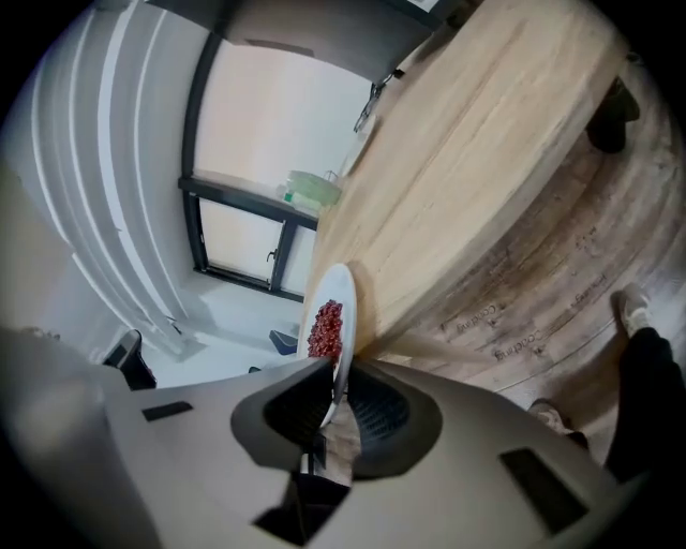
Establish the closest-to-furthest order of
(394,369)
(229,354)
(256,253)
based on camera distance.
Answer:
(394,369)
(256,253)
(229,354)

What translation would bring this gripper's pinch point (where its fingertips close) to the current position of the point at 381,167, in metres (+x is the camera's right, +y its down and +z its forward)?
(0.050, -0.176, 0.054)

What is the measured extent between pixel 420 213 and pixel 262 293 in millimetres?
1715

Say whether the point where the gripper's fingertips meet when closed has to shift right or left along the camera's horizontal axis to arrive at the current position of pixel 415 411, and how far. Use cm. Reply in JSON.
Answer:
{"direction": "right", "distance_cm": 3.5}

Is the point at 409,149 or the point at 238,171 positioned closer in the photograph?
the point at 409,149

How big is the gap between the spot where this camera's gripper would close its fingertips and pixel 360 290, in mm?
53

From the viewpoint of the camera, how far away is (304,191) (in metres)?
0.336

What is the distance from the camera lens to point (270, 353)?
1.752 meters

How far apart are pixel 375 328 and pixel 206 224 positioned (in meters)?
1.519

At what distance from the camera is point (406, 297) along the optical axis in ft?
0.249

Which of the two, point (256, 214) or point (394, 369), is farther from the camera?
point (256, 214)

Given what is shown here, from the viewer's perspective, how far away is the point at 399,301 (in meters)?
0.080

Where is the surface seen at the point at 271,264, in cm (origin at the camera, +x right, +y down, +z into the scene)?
(-64.4, -11.8, 139.7)

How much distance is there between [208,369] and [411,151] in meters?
2.525

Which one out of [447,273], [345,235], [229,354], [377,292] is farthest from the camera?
[229,354]

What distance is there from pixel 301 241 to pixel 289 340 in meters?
0.829

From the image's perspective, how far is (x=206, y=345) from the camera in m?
1.651

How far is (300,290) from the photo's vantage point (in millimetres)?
1621

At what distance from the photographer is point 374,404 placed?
75mm

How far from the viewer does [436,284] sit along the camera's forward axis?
6.2 centimetres

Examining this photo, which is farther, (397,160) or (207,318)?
(207,318)

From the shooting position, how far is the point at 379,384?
0.073m

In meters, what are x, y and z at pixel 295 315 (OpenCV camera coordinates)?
(-0.475, 0.384, 1.563)

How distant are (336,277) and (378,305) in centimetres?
6.5

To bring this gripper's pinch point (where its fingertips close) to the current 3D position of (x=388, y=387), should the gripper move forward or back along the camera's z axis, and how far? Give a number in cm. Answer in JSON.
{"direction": "back", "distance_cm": 3.9}

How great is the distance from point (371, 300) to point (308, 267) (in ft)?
4.354

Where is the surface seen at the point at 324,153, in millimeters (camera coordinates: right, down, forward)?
(-106, -707, 795)
